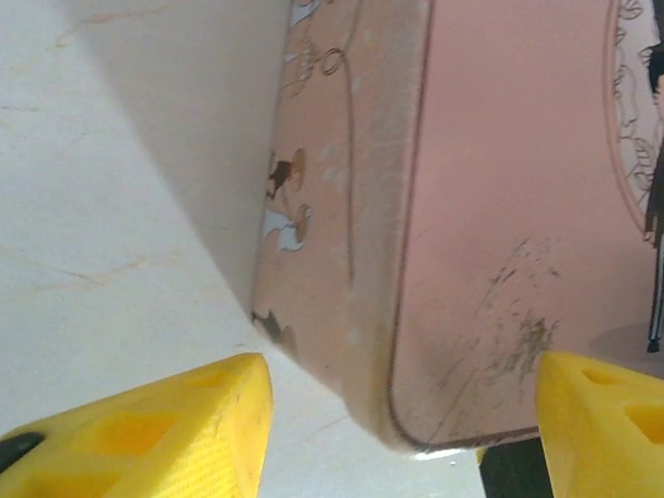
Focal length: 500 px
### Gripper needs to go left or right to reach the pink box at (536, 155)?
Should be right.

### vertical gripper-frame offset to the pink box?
A correction of 2.8 centimetres up.

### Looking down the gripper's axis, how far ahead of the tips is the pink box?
4.2 centimetres ahead.

